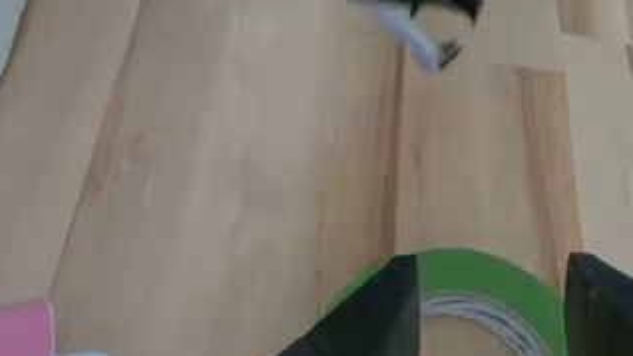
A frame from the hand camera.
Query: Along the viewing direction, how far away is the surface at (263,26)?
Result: 13.9 inches
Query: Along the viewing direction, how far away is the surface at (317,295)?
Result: 11.2 inches
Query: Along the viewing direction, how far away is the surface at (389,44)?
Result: 13.9 inches
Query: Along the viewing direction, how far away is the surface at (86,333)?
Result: 10.8 inches
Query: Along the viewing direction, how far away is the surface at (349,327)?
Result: 3.0 inches
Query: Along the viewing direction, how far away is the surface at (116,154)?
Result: 12.3 inches
